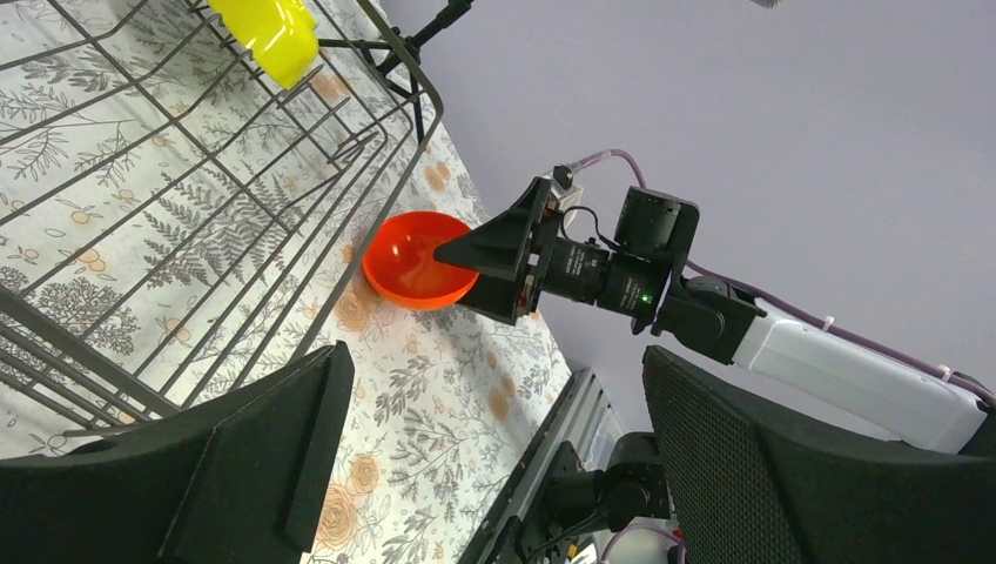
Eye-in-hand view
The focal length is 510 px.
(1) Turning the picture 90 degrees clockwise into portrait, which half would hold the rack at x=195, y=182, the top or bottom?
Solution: Top.
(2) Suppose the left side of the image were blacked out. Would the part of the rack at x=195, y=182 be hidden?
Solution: Yes.
